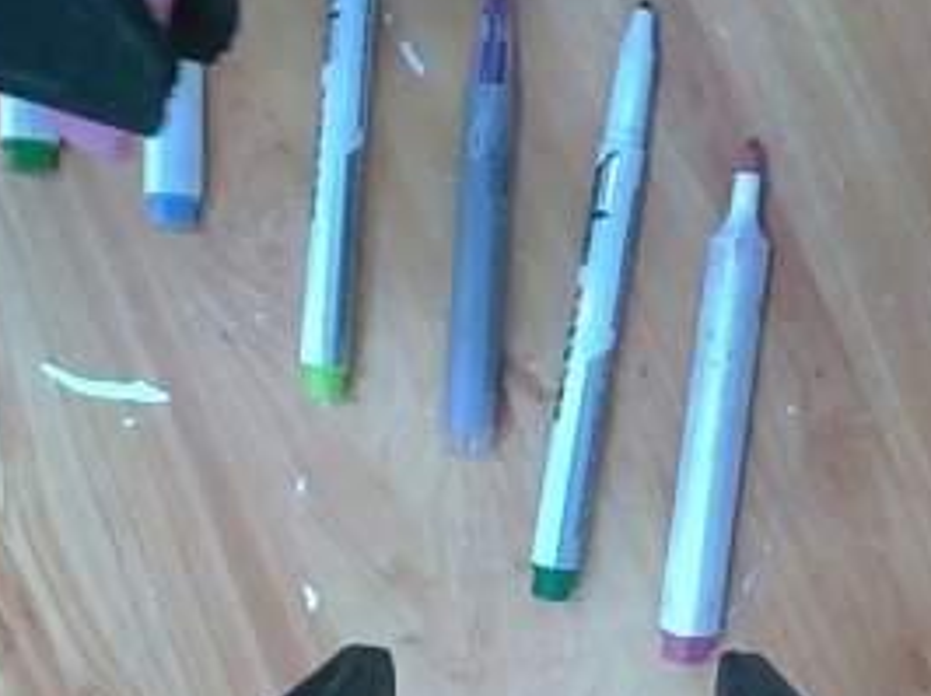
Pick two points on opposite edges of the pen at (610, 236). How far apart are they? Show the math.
Physical span ~ 13.0 cm
Edge pixels: (548, 600), (650, 4)
Span in pixels = sqrt((650 - 548)**2 + (600 - 4)**2) = 605 px
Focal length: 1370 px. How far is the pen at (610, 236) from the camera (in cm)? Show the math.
Distance from the camera = focal length * physical span / span in pixels = 1370 * 13.0 / 605 = 29.4 cm
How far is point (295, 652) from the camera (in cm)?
32.2
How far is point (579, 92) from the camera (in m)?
0.30
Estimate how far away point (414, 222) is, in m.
0.31
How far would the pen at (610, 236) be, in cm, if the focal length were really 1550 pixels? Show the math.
Distance from the camera = focal length * physical span / span in pixels = 1550 * 13.0 / 605 = 33.3 cm
